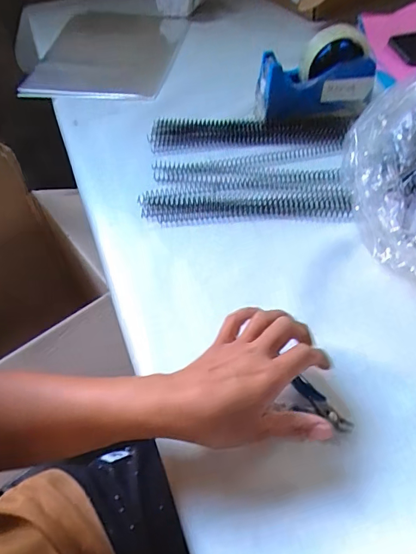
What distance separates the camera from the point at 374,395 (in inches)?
14.63

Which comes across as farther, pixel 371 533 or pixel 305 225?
pixel 305 225

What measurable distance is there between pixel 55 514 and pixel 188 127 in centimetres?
50.4

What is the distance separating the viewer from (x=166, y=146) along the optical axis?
1.973 feet

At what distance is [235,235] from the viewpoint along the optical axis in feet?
1.613

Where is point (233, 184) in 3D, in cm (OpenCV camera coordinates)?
(3.2, -11.8, 53.9)

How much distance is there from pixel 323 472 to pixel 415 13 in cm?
82.3

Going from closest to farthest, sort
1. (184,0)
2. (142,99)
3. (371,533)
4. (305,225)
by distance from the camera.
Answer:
(371,533) → (305,225) → (142,99) → (184,0)

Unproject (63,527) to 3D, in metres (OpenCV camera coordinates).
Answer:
(-0.140, 0.242, 0.406)

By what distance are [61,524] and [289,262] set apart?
1.131 ft

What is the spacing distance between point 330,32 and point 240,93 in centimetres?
22.1

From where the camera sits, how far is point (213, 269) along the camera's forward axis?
0.456m

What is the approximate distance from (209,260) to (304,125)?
275 mm

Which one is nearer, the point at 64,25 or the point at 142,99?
the point at 142,99

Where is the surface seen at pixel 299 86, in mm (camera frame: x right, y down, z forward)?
(127, -265, 583)

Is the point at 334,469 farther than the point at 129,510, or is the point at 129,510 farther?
the point at 129,510

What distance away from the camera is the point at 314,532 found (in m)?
0.312

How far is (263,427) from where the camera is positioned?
12.04 inches

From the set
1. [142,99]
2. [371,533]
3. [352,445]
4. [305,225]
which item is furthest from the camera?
[142,99]

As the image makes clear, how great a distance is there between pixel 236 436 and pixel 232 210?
28.9 centimetres

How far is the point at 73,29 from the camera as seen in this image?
2.633ft

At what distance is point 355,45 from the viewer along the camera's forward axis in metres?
0.583

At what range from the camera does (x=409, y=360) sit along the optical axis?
0.391 meters
